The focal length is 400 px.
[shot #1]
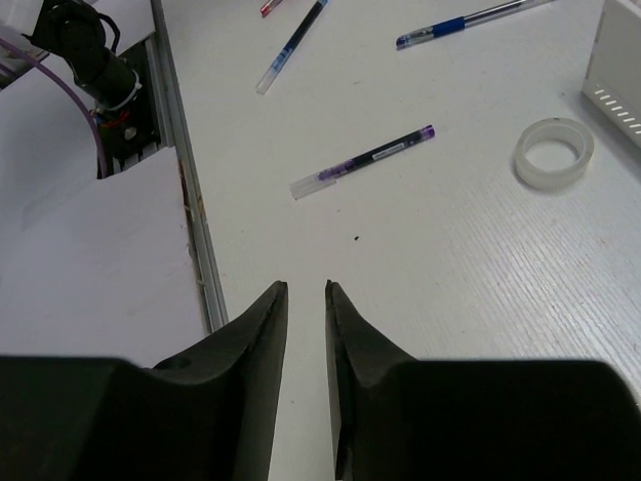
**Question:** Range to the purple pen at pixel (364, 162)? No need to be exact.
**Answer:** about 37 centimeters

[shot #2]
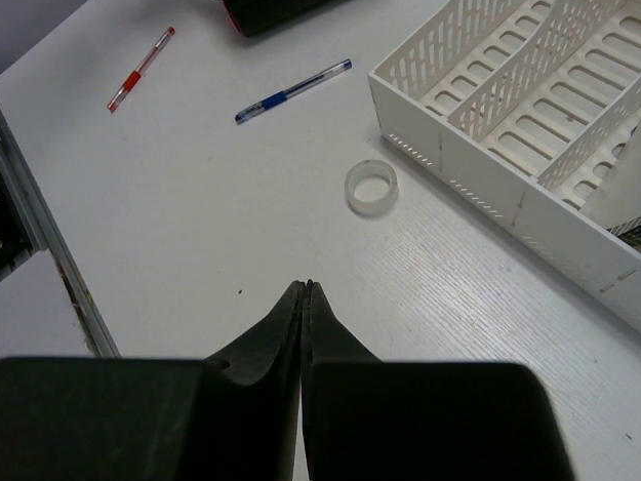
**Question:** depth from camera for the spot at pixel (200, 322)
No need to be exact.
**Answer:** about 40 centimeters

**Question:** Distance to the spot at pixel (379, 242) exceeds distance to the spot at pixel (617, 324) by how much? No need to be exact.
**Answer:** about 8 centimeters

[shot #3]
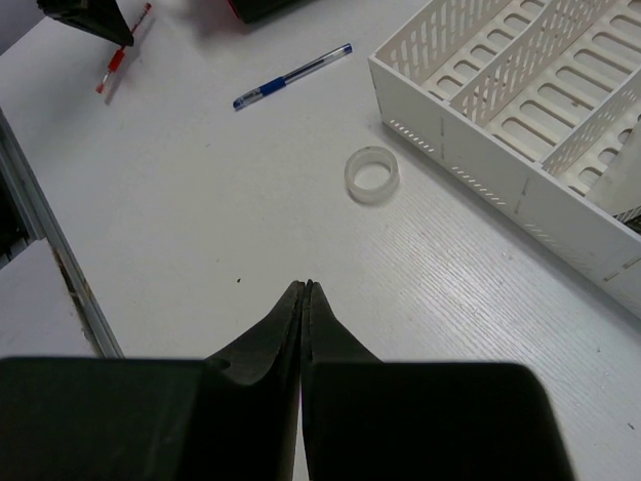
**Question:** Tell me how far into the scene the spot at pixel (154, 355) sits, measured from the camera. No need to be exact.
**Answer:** about 40 centimeters

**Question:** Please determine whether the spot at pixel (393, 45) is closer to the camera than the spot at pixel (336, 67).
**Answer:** yes

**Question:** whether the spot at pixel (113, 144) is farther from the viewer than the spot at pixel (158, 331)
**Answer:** yes

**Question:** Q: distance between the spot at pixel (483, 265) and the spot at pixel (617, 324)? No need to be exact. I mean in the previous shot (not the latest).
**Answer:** about 11 centimeters

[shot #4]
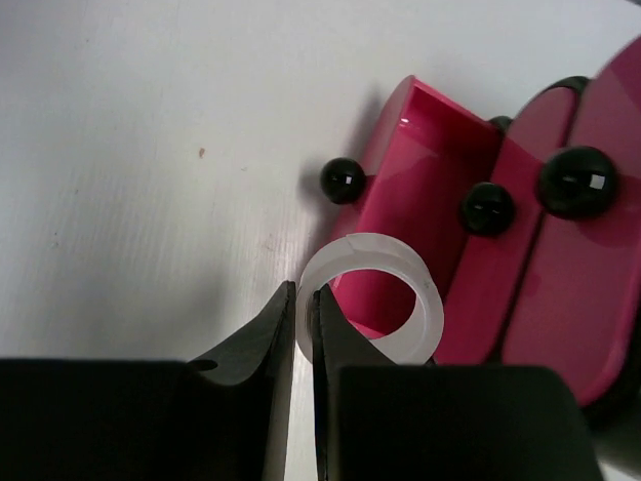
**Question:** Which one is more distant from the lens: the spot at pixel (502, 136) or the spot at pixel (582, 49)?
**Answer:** the spot at pixel (582, 49)

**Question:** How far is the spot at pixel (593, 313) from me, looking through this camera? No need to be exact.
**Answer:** about 14 centimeters

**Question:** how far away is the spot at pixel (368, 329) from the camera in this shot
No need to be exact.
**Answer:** about 27 centimeters

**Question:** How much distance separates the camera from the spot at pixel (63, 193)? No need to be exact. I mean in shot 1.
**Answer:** about 55 centimeters

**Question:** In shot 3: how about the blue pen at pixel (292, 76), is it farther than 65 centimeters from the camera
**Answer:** no

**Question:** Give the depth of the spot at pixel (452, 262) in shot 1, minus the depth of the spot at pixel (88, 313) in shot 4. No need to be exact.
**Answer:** 7 centimeters

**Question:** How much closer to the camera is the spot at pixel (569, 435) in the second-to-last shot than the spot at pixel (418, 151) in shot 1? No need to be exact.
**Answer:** 8 centimeters

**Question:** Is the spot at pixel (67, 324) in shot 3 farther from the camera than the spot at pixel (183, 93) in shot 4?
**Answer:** yes

